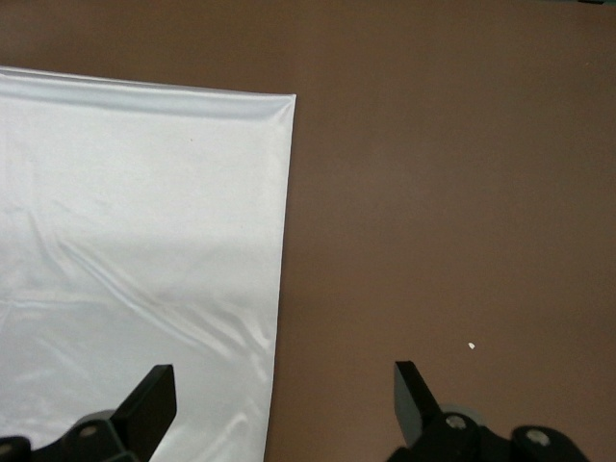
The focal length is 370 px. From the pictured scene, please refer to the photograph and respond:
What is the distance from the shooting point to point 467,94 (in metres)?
0.579

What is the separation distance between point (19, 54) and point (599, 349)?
3.406ft

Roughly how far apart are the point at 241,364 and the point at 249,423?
0.326 ft

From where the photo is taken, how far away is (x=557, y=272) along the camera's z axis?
59.8 cm

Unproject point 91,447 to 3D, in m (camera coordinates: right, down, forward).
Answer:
(-0.057, 0.056, 0.096)

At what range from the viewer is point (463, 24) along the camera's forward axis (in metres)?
0.571

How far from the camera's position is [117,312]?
594mm

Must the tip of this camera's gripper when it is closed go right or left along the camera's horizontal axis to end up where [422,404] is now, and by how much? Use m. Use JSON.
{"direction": "right", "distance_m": 0.046}

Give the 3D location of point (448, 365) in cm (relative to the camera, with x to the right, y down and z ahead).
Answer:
(22.5, 21.7, 60.6)

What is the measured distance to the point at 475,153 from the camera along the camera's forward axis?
0.586m

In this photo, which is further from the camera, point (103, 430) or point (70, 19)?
point (70, 19)

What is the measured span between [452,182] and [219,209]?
14.66 inches

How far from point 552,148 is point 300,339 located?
50.4cm

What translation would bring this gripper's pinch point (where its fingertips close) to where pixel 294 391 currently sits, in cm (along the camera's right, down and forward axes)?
(-1.6, 19.9, 44.2)

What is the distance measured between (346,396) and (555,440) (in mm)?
557

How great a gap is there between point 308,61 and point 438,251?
1.192 ft

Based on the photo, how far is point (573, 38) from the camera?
0.572 m

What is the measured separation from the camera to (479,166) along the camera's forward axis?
587mm

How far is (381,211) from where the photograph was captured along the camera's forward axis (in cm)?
59.5

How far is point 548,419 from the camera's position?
60.8cm

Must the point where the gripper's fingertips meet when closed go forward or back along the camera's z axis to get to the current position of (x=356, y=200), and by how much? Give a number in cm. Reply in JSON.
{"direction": "forward", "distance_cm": 43.0}

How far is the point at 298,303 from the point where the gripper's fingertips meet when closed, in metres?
0.439

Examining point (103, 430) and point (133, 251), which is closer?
point (103, 430)

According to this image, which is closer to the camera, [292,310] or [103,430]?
[103,430]

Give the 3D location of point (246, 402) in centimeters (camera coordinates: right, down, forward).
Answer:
(-10.3, 27.5, 59.9)
